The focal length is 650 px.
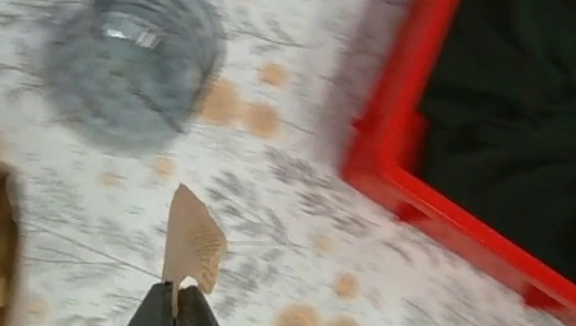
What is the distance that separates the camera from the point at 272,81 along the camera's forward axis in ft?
1.688

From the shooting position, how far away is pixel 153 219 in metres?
0.445

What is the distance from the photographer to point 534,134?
0.572m

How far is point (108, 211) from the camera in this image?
1.415 feet

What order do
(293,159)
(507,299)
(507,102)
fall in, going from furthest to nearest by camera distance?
1. (507,299)
2. (507,102)
3. (293,159)

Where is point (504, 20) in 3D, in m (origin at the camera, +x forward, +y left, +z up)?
(0.547, -0.164, 0.109)

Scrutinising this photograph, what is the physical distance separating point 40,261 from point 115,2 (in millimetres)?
171

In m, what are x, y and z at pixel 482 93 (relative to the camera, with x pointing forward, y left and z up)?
(0.544, -0.149, 0.053)

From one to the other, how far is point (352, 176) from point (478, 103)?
0.411 feet

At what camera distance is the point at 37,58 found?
427mm

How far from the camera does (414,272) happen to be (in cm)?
54.5

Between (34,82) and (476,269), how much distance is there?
0.390 meters

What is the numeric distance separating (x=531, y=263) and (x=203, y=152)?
0.251 m

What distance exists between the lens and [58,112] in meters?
0.427

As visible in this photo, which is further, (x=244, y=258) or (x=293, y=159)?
(x=293, y=159)

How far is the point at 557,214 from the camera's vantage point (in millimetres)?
575

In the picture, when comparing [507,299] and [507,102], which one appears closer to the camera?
[507,102]
